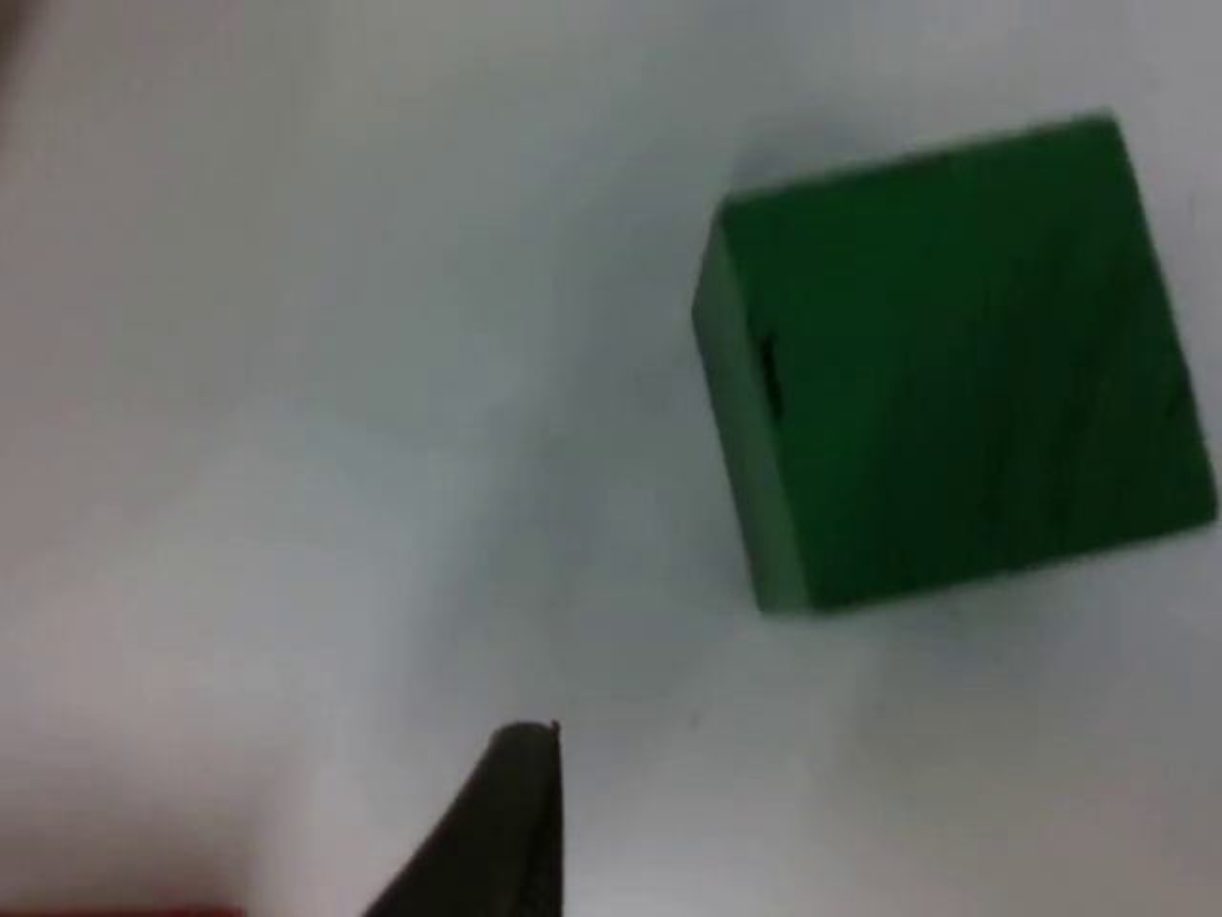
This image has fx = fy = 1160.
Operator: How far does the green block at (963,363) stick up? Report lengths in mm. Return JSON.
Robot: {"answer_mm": 54}
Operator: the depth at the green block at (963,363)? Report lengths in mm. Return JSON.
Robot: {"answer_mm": 136}
